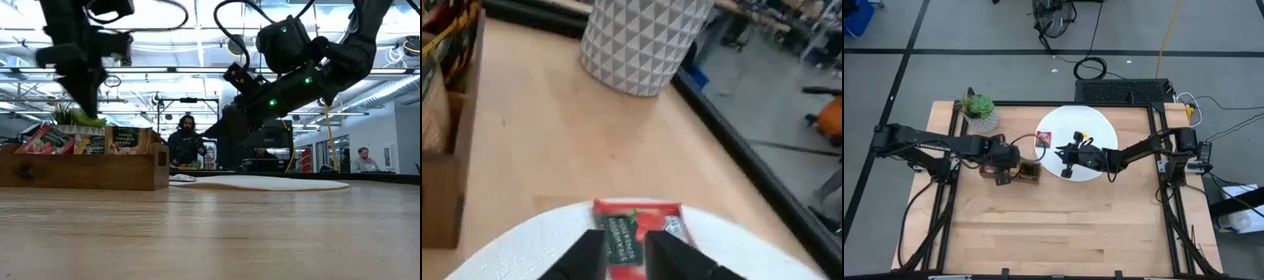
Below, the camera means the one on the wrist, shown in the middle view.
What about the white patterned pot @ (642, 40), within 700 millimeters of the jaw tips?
Yes.
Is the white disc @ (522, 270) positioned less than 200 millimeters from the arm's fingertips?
Yes.
